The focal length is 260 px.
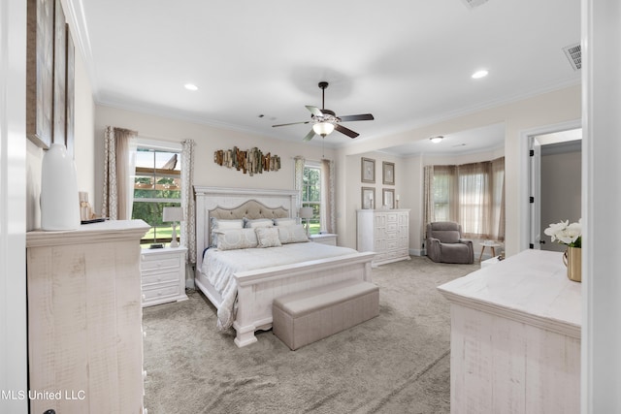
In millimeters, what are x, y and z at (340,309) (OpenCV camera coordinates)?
(296, 1030, 2627)

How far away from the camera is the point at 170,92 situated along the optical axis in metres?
3.24

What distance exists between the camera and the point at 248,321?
2484 mm

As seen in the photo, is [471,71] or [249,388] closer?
[249,388]

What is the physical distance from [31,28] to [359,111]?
3424 mm

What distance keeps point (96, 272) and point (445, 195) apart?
739 cm

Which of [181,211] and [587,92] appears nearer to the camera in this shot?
[587,92]

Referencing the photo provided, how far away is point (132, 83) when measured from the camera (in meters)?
3.02

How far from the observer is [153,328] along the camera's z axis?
2.78 metres

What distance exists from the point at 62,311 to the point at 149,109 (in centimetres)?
357

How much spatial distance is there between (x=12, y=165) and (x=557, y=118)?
13.9 feet

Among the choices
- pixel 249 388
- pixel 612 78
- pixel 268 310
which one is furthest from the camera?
pixel 268 310

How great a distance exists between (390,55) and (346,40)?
49cm

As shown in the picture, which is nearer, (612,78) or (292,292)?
(612,78)

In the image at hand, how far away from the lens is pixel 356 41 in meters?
2.24

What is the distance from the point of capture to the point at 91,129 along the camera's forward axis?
310 cm

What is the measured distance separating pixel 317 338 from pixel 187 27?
2.90 metres

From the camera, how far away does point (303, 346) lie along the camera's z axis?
2.38 m

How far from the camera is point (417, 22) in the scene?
2021 millimetres

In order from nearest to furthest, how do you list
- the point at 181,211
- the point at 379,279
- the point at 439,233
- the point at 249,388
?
the point at 249,388 < the point at 181,211 < the point at 379,279 < the point at 439,233

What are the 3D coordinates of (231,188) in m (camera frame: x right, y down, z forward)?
(-1.33, -0.31, 4.43)

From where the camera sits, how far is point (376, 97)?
3363 mm

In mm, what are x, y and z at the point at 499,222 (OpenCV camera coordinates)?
(4287, 353, 5957)
